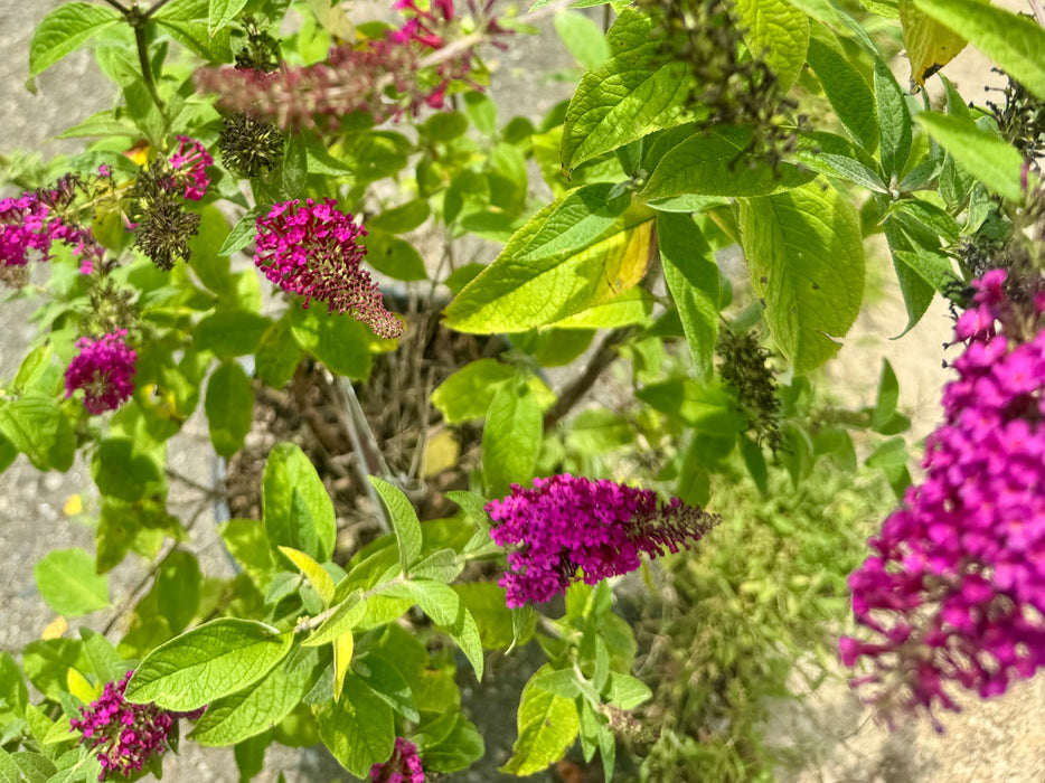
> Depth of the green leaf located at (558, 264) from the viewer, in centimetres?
41.3 cm
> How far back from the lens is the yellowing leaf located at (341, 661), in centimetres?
40.4 cm
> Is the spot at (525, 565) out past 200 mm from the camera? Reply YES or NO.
YES
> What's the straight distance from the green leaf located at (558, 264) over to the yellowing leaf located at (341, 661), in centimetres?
16.6 cm
